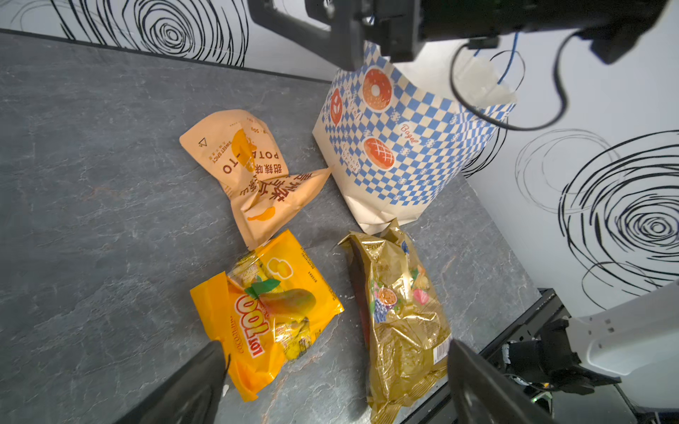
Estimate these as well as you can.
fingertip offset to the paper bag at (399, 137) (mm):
right: 85 / up: 35 / forward: 255
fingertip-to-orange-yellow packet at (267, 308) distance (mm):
186
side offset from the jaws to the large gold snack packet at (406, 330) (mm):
right: 102
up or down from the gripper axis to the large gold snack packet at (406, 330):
down
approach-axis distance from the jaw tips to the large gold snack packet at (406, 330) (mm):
172
